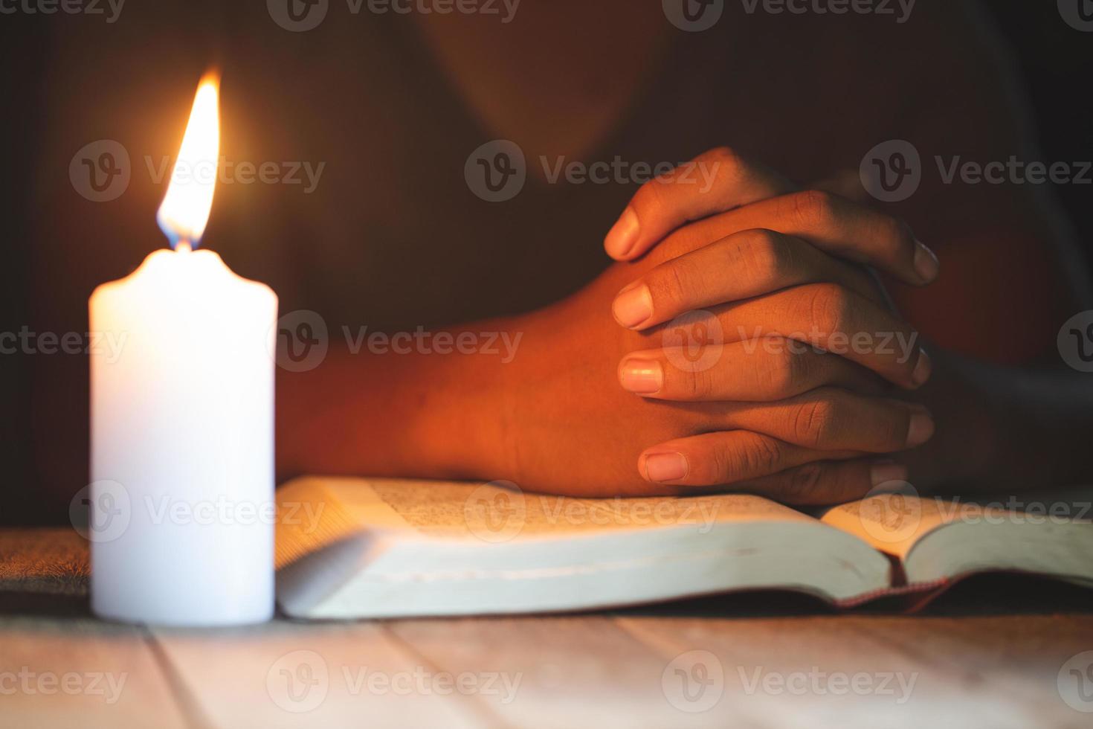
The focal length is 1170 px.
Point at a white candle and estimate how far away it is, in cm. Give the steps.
Position in the image: (185, 422)
Edge pixels: (181, 623), (207, 81)
Apparent size = sqrt((207 - 181)^2 + (623 - 81)^2) = 543 px
True size: about 13.7 cm
Depth = focal length * true size / apparent size = 1170 * 13.7 / 543 = 29.5 cm
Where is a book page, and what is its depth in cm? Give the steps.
Position in the image: (497, 512)
Edge pixels: (282, 508), (811, 517)
Apparent size = sqrt((811 - 282)^2 + (517 - 508)^2) = 529 px
True size: about 15.4 cm
Depth = focal length * true size / apparent size = 1170 * 15.4 / 529 = 34.1 cm
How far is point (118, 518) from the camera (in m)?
0.294
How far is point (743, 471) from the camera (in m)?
0.385
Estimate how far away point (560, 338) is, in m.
0.434
